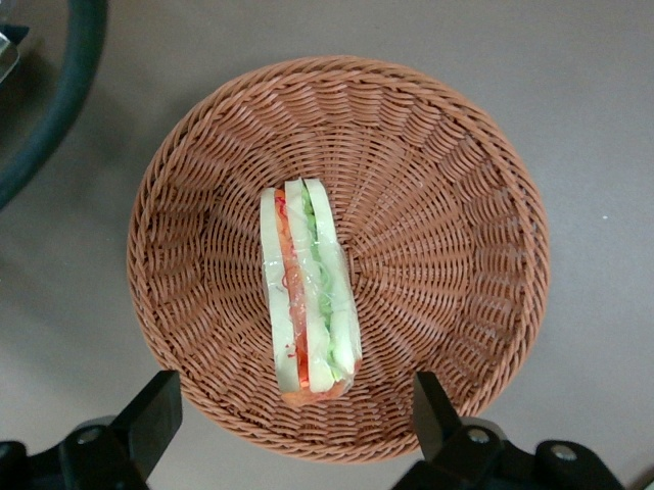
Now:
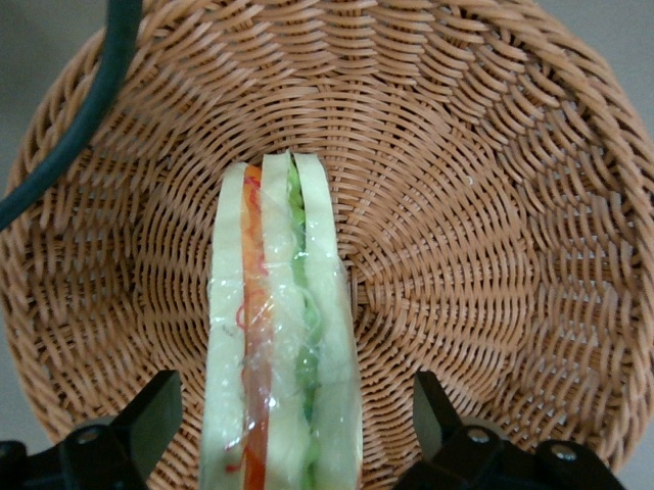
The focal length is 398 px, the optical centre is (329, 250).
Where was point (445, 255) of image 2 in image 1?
[408, 235]
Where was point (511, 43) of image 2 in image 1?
[429, 104]
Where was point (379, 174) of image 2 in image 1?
[360, 186]
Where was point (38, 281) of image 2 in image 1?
[151, 275]
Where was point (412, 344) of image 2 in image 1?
[393, 296]
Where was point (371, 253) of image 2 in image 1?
[360, 238]
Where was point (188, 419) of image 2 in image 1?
[247, 361]
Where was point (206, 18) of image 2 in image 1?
[244, 105]
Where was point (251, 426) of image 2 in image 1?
[298, 334]
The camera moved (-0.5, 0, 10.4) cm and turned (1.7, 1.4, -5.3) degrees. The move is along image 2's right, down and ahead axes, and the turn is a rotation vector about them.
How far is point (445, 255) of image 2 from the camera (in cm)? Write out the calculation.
Same point in image 1: (408, 235)
Lens distortion: small
Corrected for the turn = (408, 235) rotated by (-1.7, -1.4, 5.3) degrees = (398, 254)
Parallax in x = 398 - 445 = -47 px
Pixels from centre = 398 - 329 = 69 px
Depth = (focal length * move right - pixels from centre * move ahead) / parallax = (398 * (-0.5) - 69 * 10.4) / (-47) = (-199 - 717.6) / (-47) = -916.6 / (-47) = 19.5 cm
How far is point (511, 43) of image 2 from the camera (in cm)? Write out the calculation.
Same point in image 1: (429, 104)
Lens distortion: small
Corrected for the turn = (429, 104) rotated by (-1.7, -1.4, 5.3) degrees = (430, 127)
Parallax in y = 127 - 43 = 84 px
Pixels from centre = 127 - 250 = -123 px
Depth = (focal length * move down - pixels from centre * move ahead) / parallax = (398 * 0 - (-123) * 10.4) / 84 = (0 - (-1279.2)) / 84 = 1279.2 / 84 = 15.2 cm
